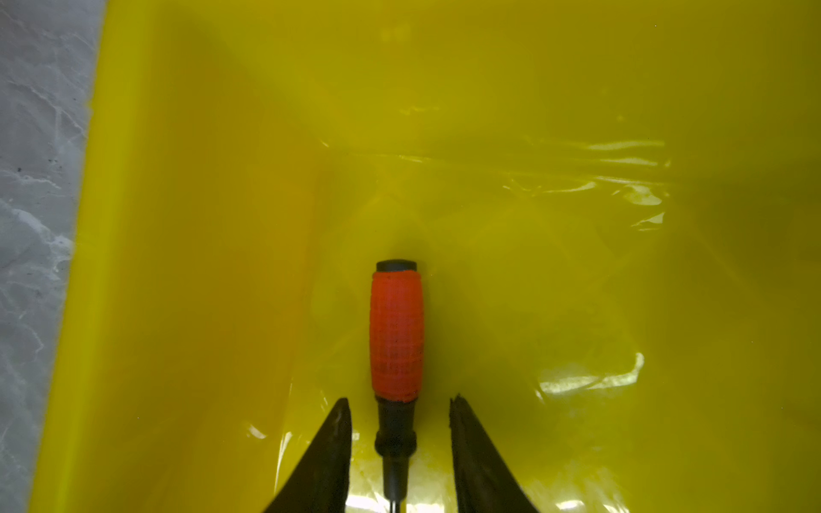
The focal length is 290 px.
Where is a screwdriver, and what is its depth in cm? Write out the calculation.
Pixel: (397, 312)
Edge pixels: (372, 386), (420, 386)
Span in the image = 420 − 372 = 48 px
True span ≈ 1.6 cm
Distance = focal length × true span / span in the image = 290 × 1.6 / 48 = 9.7 cm
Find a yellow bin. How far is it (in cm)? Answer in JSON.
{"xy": [628, 332], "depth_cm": 9.7}
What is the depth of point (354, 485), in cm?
11.0
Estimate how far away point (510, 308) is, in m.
0.104
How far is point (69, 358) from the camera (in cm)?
4.9
